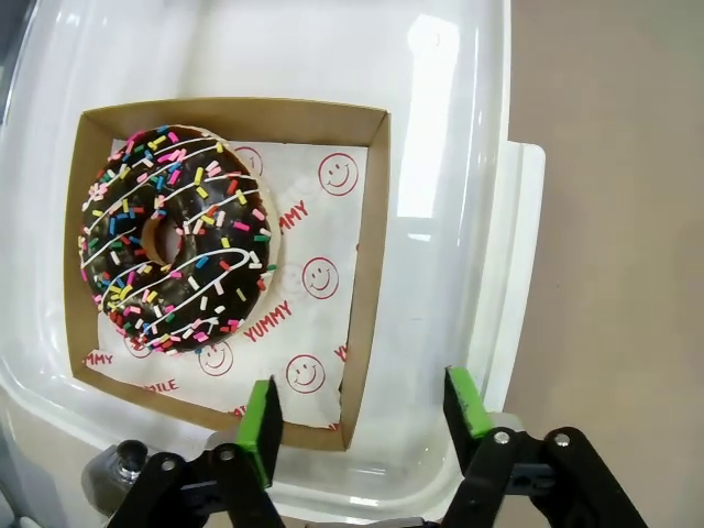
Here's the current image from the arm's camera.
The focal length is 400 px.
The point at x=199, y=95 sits 16.2 centimetres from the camera.
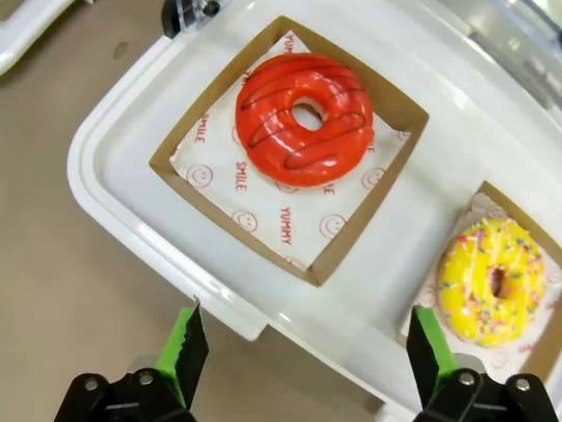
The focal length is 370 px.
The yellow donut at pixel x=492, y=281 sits 23.3 centimetres from the camera.
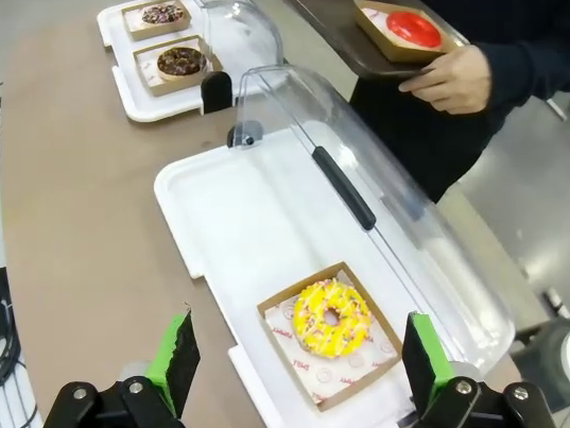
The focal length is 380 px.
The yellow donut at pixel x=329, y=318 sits 44.7 centimetres from the camera.
